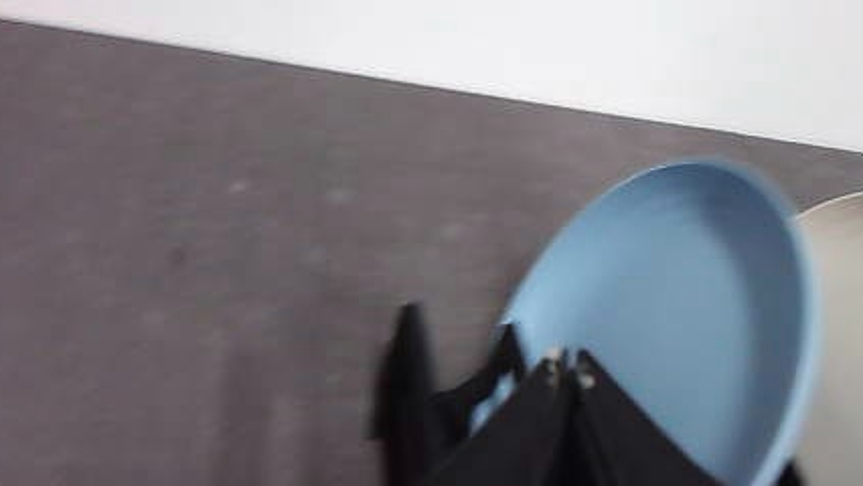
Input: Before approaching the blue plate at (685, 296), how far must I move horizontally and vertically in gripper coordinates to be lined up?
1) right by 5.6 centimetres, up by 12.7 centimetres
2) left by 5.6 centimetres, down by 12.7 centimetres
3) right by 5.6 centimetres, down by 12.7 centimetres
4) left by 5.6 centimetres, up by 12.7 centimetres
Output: 3)
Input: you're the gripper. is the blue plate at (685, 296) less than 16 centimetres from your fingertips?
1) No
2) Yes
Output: 1)
